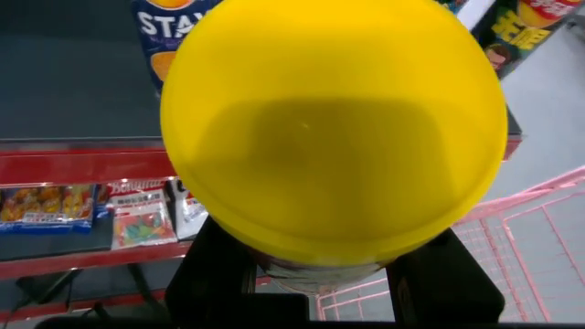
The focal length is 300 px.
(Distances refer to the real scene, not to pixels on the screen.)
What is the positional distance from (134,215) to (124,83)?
0.403 m

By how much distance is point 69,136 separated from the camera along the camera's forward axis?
290mm

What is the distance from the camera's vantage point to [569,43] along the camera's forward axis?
2268mm

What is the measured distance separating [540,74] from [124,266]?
2700mm

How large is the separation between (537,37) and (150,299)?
1.105 m

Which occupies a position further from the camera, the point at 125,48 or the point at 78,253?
the point at 78,253

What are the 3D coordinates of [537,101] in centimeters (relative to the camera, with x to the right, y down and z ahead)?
(161.3, -43.7, 197.6)

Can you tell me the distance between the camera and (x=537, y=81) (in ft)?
6.722

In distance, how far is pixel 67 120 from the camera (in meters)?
0.298

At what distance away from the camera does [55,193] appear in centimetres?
62.7

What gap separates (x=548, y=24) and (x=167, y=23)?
1.176 feet

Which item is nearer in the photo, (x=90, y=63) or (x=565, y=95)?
(x=90, y=63)

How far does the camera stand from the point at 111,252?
0.634m

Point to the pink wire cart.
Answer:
(540, 228)

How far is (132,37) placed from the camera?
366mm

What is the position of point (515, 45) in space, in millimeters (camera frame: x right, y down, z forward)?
(239, -132, 322)

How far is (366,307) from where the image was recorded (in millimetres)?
1108
